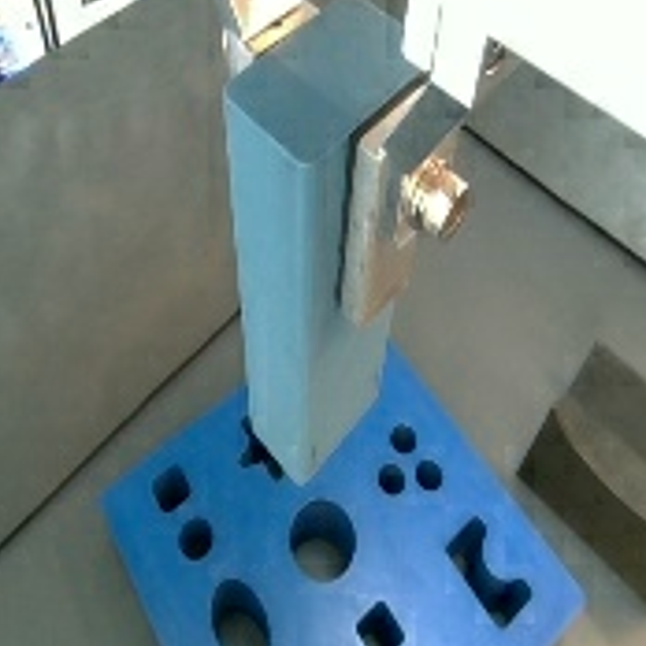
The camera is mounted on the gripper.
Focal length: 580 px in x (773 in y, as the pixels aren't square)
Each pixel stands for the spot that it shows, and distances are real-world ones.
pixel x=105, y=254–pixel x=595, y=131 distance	0.471 metres
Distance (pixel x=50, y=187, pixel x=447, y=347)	0.336 metres
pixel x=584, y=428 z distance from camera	0.480 metres
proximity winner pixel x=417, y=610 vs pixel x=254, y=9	Pixel x=254, y=9
